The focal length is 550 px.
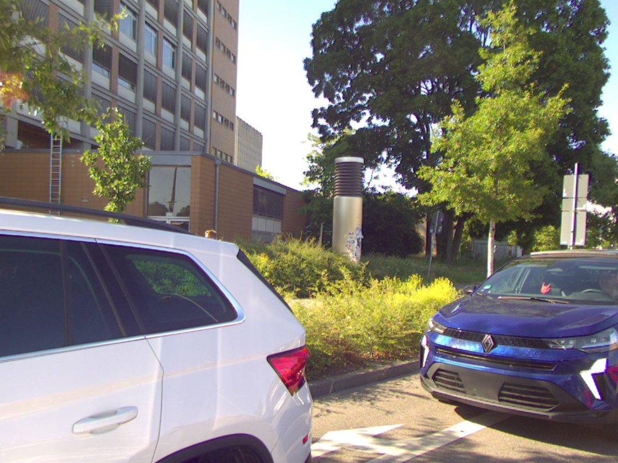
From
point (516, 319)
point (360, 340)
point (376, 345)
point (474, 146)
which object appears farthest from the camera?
point (474, 146)

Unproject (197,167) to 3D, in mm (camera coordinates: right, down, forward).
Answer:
(-4625, -2541, 22640)

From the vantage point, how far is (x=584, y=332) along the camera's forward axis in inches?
186

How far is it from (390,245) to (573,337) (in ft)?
128

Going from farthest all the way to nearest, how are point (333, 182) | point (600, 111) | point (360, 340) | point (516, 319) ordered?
point (600, 111)
point (333, 182)
point (360, 340)
point (516, 319)

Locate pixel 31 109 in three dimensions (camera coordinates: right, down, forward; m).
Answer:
(-2.21, -0.94, 4.19)

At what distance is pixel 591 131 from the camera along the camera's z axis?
103 feet

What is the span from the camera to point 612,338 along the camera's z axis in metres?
4.71

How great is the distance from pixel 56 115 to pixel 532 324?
4261mm

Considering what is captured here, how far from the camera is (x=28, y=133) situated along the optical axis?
3032 centimetres

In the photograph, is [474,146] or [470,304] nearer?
[470,304]

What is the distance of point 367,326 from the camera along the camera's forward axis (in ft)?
25.4

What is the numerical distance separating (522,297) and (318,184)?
17652 millimetres

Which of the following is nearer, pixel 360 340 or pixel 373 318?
pixel 360 340

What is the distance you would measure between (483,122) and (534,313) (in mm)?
7873

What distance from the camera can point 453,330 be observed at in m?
5.16

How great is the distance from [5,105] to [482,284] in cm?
515

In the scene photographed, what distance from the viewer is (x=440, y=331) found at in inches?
213

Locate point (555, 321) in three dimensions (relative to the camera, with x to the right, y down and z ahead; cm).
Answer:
(200, 72, 487)

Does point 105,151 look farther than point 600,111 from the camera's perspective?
No

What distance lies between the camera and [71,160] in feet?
75.9

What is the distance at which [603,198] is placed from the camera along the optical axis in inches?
825

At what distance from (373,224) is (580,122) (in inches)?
578
